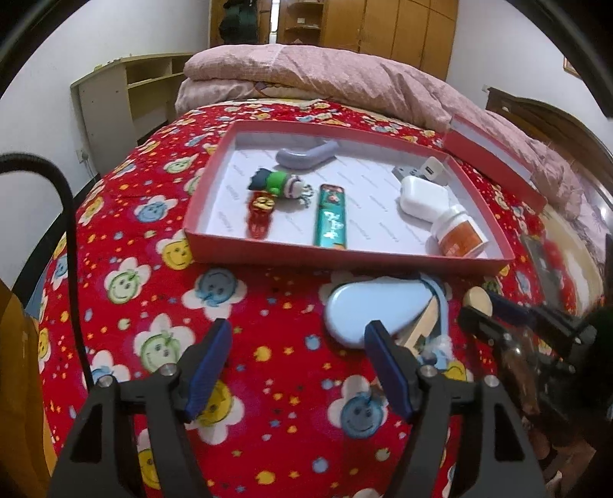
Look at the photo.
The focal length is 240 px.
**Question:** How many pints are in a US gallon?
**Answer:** There are 8 US pints in a US gallon.

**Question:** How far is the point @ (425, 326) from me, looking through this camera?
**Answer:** 13.1 cm from the camera.

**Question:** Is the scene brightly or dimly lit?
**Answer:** Brightly lit

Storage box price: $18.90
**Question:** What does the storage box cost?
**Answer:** $18.90

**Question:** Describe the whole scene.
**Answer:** An open red-rimmed box with a white inside holds several small items on a red cloth patterned with smiling flowers. More small objects lie on the cloth in front of it, near black gripper fingers. A pink quilt and wooden furniture are in the background.

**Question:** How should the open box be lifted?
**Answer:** Keep it level, supporting both sides

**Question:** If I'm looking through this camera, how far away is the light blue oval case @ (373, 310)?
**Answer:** Somewhere near 13.2 cm.

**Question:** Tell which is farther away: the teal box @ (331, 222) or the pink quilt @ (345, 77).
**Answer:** The pink quilt is deeper.

